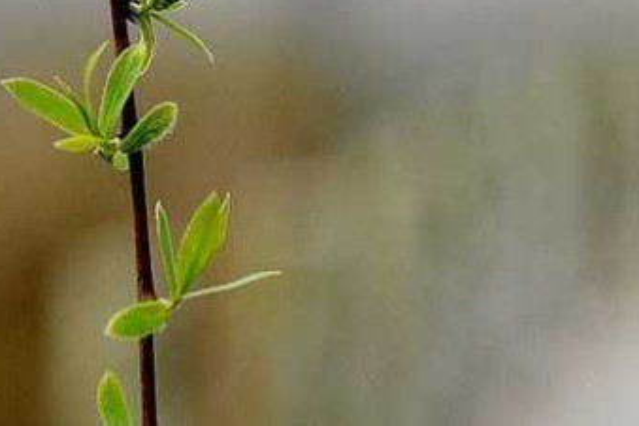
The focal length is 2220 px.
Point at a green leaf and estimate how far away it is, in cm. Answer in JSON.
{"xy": [200, 242], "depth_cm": 44.5}
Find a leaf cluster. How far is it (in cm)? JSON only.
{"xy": [181, 268], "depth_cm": 44.4}
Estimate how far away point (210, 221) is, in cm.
44.5
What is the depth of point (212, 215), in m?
0.444
